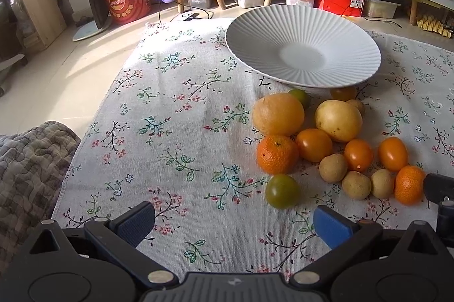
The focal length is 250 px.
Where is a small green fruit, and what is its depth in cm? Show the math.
Pixel: (282, 191)
Edge pixels: (265, 191), (300, 191)
Apparent span = 300 - 265 = 35 px
Physical span: about 2.8 cm
Depth = focal length * physical span / apparent span = 250 * 2.8 / 35 = 20.0 cm
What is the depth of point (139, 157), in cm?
23.1
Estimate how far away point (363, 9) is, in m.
0.991
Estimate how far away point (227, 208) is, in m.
0.202
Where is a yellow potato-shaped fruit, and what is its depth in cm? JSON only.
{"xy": [338, 119], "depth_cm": 20.9}
